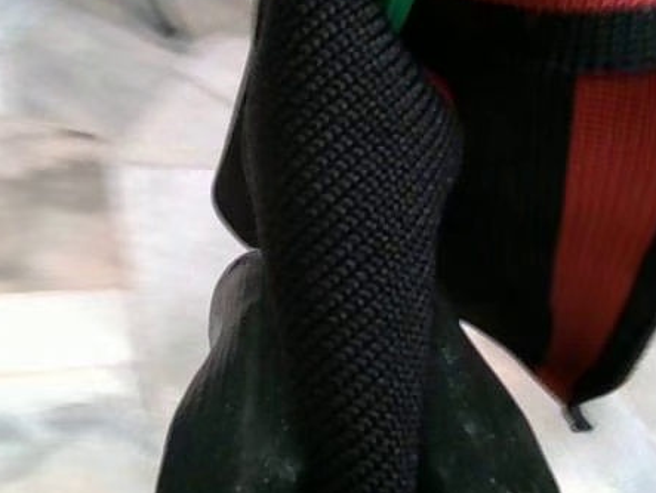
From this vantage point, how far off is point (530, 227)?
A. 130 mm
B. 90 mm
B. 90 mm
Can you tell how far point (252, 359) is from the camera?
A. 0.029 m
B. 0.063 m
B. 0.063 m
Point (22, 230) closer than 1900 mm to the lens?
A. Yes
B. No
A. Yes
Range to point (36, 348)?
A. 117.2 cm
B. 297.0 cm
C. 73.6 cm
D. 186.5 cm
C. 73.6 cm
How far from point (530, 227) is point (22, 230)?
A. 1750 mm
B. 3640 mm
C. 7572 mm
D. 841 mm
D. 841 mm
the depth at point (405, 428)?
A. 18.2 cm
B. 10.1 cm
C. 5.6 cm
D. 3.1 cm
C. 5.6 cm
